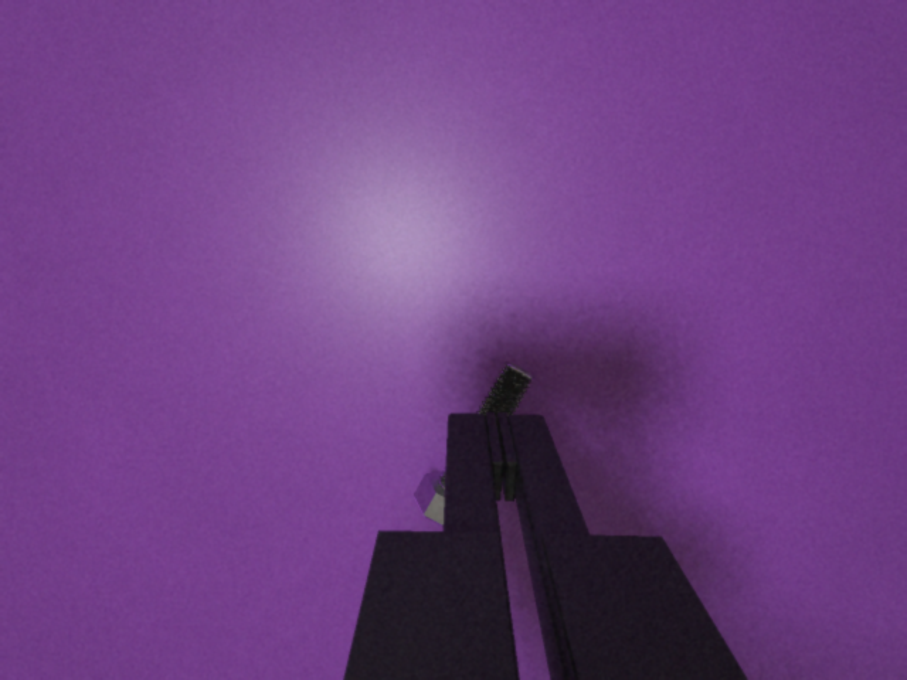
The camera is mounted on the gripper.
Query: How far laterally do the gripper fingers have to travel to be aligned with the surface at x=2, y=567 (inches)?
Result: My estimate is 7.6 in to the left.
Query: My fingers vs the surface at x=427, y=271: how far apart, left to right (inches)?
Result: Roughly 0.8 in to the left.
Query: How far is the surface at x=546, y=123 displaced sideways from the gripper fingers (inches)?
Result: Approximately 0.8 in to the right.
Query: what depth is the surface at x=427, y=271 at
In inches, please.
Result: That's 6.1 in.
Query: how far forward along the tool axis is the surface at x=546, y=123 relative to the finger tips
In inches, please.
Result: That'd be 2.3 in.
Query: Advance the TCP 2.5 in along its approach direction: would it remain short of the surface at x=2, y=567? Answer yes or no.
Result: no
